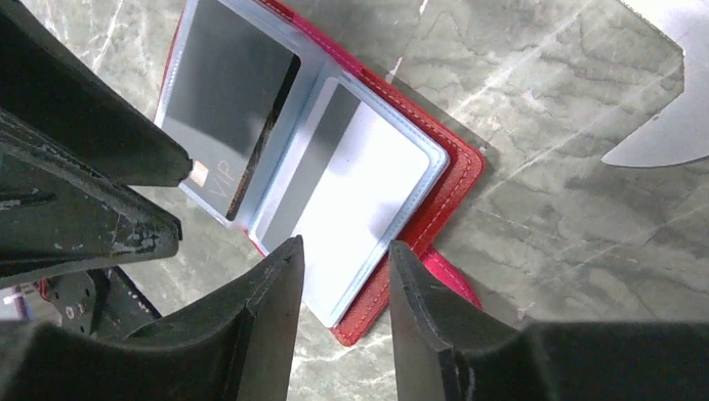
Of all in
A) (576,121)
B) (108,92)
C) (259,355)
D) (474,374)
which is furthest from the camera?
(108,92)

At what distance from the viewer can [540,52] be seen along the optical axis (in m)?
0.134

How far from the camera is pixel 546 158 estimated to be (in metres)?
0.139

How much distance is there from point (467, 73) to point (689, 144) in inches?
2.64

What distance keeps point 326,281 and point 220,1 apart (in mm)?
122

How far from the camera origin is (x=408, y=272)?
0.109 m

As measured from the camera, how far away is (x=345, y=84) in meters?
0.164

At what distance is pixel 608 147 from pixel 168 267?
0.248m

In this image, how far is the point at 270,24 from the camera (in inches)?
6.76

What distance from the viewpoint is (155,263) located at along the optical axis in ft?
0.935

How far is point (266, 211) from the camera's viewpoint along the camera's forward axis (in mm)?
199

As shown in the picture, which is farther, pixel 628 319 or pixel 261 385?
pixel 628 319

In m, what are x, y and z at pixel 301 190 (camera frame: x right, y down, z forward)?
(-0.022, -0.004, 0.185)

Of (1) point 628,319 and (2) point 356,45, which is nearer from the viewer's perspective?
(1) point 628,319

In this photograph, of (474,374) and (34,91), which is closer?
(474,374)

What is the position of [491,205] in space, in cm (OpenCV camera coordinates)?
(4.7, 0.2, 15.2)

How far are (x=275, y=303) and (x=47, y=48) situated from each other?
0.117 meters

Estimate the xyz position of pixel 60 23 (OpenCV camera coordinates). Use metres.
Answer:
(-0.195, -0.118, 0.292)

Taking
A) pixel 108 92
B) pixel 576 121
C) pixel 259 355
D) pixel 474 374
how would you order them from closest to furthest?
pixel 474 374 < pixel 259 355 < pixel 576 121 < pixel 108 92

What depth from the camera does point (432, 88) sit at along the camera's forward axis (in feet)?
0.511

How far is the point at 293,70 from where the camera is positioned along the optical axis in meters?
0.169

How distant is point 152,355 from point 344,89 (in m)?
0.134

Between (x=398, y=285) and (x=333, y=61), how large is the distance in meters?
0.097
